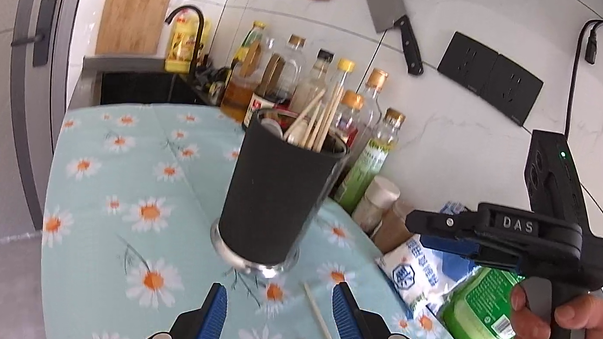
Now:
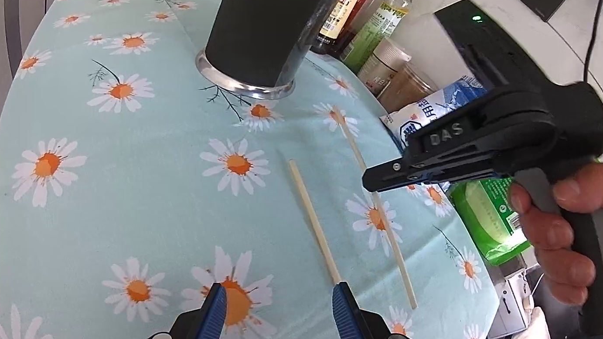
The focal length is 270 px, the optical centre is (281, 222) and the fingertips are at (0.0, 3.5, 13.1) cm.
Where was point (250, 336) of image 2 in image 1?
out of view
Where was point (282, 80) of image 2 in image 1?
[289, 256]
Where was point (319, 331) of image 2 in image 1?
out of view
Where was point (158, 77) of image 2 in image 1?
[182, 263]
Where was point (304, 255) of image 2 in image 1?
out of view
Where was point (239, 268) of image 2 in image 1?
out of view
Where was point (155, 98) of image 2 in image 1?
[185, 290]
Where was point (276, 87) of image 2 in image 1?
[284, 263]
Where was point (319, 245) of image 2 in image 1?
out of view
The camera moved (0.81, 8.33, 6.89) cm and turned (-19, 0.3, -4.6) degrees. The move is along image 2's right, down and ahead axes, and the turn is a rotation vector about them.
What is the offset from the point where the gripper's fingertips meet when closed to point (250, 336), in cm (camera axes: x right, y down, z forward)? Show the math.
Match in image 1: out of view, so can't triangulate
Depth ≈ 14.6 cm
Right of the camera ≈ -1.8 cm
Down from the camera ≈ 6.6 cm
Offset = (right, down, depth) - fingertips = (-1.8, 6.6, 14.6) - (0.0, 3.5, 13.1) = (-1.8, 3.1, 1.5) cm
Between the fingers? no
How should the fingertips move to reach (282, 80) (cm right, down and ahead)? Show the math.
Match in image 1: (289, 256)
Lens distortion: too large to triangulate
Depth ≈ 25.8 cm
Right of the camera ≈ 0.1 cm
Down from the camera ≈ -15.1 cm
Offset = (right, down, depth) - fingertips = (0.1, -15.1, 25.8) - (0.0, 3.5, 13.1) = (0.1, -18.6, 12.7) cm
Between the fingers? no
